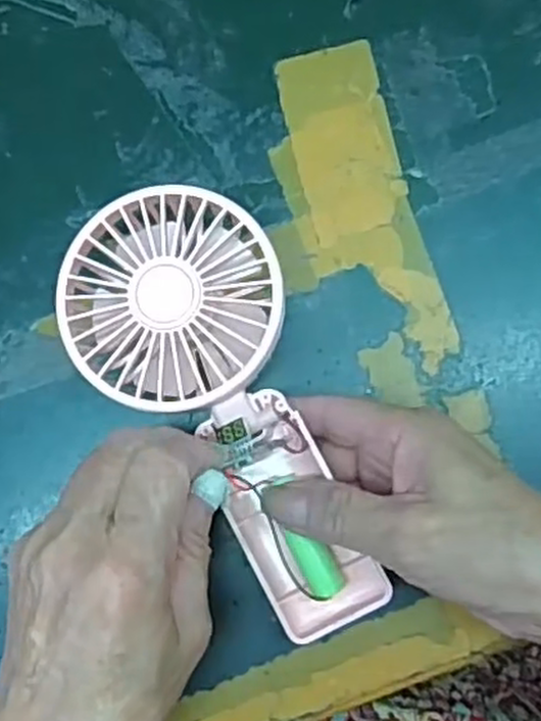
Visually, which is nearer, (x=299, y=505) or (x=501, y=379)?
(x=299, y=505)

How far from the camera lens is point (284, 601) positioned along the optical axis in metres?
0.309

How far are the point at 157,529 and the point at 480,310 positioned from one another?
173 millimetres

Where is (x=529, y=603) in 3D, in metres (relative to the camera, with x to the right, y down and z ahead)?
(0.082, 0.077, 0.250)

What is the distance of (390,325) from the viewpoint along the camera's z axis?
1.111 feet

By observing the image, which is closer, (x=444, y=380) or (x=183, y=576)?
(x=183, y=576)

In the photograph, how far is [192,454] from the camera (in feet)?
0.886

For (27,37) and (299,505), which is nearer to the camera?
(299,505)

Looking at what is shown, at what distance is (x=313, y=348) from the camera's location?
0.340 m

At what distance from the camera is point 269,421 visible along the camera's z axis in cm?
30.6

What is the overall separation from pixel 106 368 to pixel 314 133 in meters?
0.142

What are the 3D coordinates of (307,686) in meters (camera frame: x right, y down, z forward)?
(0.015, 0.134, 0.323)

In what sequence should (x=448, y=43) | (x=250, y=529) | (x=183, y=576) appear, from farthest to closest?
(x=448, y=43) → (x=250, y=529) → (x=183, y=576)

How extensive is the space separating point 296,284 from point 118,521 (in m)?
0.141

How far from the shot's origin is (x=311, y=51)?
0.353 metres

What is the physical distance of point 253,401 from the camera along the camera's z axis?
30.9 centimetres

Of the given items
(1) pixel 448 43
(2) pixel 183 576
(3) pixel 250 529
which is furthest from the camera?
(1) pixel 448 43

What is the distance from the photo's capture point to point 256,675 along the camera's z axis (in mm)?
325

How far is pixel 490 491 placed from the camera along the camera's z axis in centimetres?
26.1

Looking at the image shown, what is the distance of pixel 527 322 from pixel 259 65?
0.165 meters

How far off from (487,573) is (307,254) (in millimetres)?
157

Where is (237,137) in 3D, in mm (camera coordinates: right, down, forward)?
(-15, -100, 350)

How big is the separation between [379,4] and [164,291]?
0.172 meters
